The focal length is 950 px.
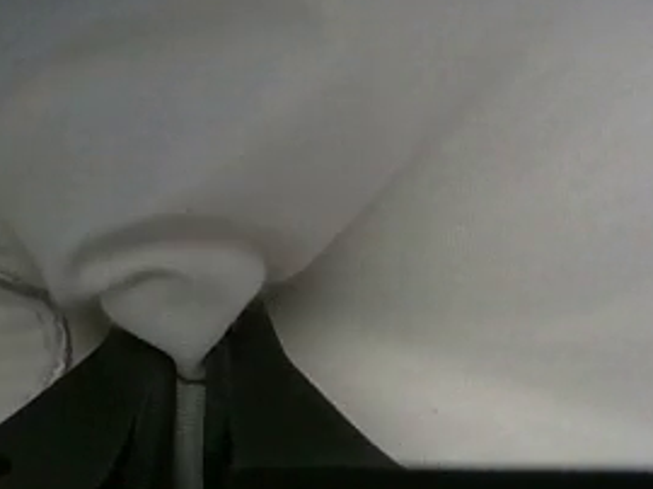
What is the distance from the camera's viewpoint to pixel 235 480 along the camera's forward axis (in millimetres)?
34

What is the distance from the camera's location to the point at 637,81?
0.223 metres

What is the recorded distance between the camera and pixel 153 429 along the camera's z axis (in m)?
0.085

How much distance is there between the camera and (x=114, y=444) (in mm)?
81

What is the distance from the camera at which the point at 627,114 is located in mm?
222

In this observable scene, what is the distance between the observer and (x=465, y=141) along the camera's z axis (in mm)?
207

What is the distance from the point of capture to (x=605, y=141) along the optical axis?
22.0cm

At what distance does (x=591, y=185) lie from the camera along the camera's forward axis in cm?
21.9
